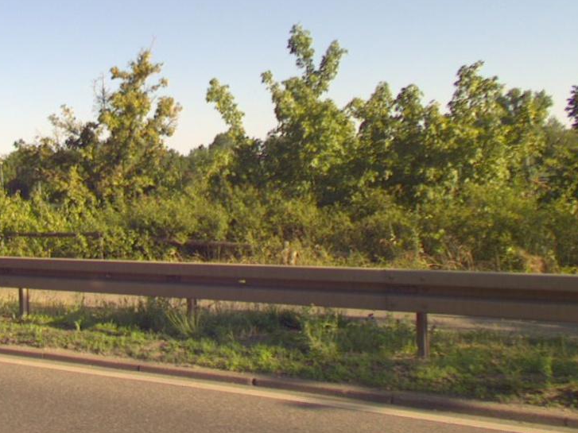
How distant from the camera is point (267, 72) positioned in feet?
45.4

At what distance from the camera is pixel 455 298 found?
19.3 ft

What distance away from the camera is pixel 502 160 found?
11984 millimetres

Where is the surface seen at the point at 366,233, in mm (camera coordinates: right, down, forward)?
(1021, 232, 11685)

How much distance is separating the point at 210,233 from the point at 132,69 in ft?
17.8

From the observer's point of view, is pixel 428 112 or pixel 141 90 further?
pixel 141 90

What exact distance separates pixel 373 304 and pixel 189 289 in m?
1.54

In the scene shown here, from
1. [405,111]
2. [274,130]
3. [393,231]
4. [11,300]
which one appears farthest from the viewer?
[274,130]

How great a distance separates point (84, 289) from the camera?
713 centimetres

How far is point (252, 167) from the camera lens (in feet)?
45.5

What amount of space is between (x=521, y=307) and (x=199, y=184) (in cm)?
877

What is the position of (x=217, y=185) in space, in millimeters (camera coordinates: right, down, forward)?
(-1172, -488, 13119)

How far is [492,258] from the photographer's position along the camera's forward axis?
1086cm

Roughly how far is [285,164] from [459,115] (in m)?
3.53

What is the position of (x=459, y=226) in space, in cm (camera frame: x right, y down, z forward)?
(206, 12, 1079)

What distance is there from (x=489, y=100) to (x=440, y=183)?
1.30 metres

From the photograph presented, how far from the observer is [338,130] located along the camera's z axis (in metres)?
13.8

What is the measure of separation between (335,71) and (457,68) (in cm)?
284

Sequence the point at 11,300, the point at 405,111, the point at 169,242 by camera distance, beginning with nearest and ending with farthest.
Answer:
the point at 11,300 < the point at 169,242 < the point at 405,111

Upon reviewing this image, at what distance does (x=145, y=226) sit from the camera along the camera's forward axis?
12006 mm

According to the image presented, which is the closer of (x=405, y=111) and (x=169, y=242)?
(x=169, y=242)

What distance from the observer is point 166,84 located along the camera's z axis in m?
15.4

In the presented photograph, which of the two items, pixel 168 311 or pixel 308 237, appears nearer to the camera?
pixel 168 311
